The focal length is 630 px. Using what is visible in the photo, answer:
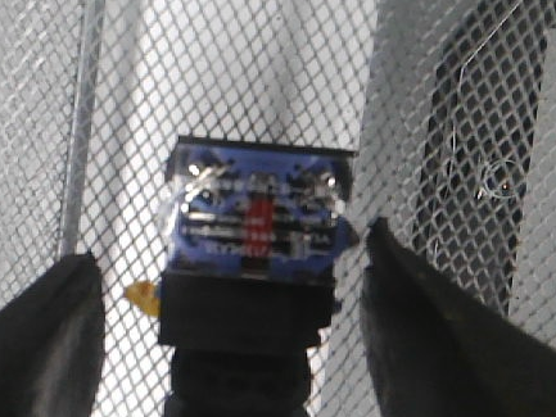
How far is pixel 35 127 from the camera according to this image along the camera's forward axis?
0.23 m

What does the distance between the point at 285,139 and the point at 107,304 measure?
0.318 feet

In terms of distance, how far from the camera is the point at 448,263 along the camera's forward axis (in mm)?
242

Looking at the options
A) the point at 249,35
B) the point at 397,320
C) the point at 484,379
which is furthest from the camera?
the point at 249,35

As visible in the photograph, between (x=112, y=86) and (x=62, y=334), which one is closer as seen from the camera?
(x=62, y=334)

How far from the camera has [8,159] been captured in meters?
0.23

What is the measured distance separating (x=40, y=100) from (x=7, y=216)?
0.147ft

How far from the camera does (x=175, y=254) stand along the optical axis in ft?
0.39

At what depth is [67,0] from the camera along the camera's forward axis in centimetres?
21.8

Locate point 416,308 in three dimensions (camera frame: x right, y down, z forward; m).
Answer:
(0.021, 0.015, 0.100)

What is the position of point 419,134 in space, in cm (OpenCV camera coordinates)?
(5.2, -2.7, 23.4)

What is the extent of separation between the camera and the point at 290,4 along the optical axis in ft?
0.72

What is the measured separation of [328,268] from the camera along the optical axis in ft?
0.40

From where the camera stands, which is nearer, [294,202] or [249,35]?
[294,202]

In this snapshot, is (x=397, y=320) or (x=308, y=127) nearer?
(x=397, y=320)

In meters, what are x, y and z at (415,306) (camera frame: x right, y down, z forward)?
(0.021, 0.015, 0.100)

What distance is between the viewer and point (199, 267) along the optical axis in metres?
0.12

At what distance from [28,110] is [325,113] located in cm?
10.9

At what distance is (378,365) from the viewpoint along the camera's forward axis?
117 mm

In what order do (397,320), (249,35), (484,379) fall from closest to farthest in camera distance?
(484,379) < (397,320) < (249,35)

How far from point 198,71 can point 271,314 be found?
128 mm

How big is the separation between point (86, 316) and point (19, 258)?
0.474 feet

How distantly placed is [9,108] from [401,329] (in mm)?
175
